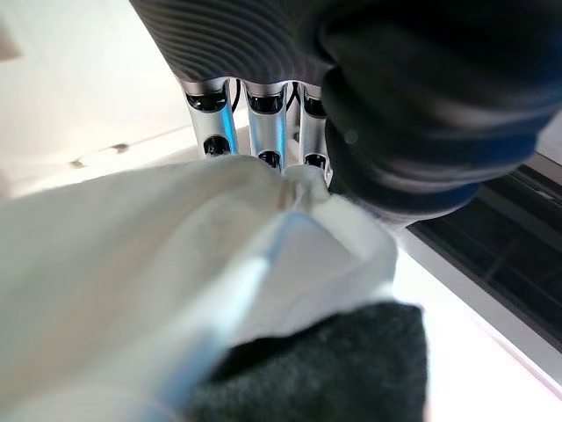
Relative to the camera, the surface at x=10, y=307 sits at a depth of 0.092 metres.
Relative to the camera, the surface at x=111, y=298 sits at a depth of 0.093 metres.
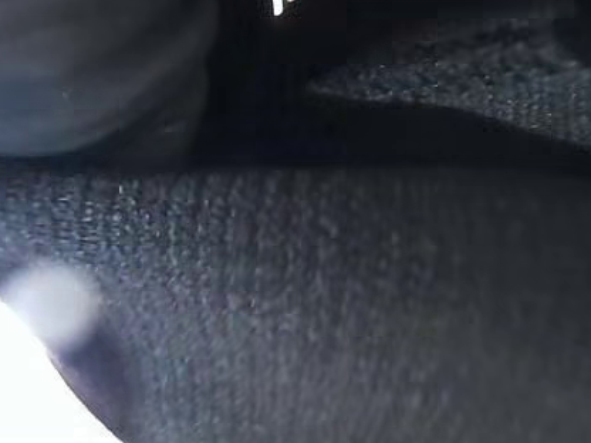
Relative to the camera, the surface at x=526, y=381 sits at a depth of 0.050 metres.
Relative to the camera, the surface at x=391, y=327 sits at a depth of 0.051 metres.
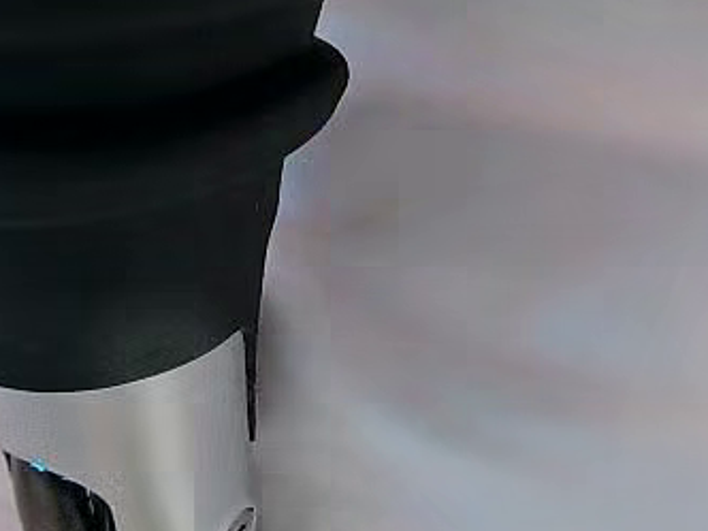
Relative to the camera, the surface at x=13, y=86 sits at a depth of 0.098 metres.
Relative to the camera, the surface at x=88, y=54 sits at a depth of 0.094 metres.
